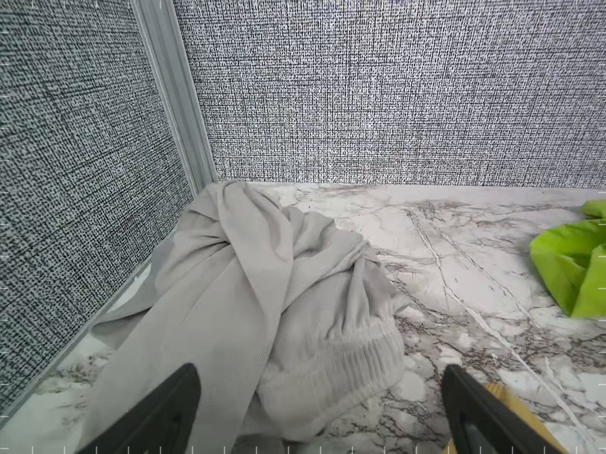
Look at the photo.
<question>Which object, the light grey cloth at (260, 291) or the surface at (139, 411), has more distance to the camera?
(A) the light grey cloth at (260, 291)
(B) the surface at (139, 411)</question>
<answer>(A) the light grey cloth at (260, 291)</answer>
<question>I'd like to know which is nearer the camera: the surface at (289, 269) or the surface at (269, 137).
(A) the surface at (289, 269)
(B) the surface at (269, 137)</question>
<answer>(A) the surface at (289, 269)</answer>
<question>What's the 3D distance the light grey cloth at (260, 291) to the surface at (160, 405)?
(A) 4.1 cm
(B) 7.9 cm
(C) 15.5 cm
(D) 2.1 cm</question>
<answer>(B) 7.9 cm</answer>
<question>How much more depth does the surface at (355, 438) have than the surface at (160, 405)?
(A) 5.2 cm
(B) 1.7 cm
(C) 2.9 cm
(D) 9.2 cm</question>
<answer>(D) 9.2 cm</answer>
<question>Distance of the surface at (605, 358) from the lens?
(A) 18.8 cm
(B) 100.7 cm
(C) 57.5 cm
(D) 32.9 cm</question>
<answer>(A) 18.8 cm</answer>
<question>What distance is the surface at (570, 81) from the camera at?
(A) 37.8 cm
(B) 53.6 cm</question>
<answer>(A) 37.8 cm</answer>
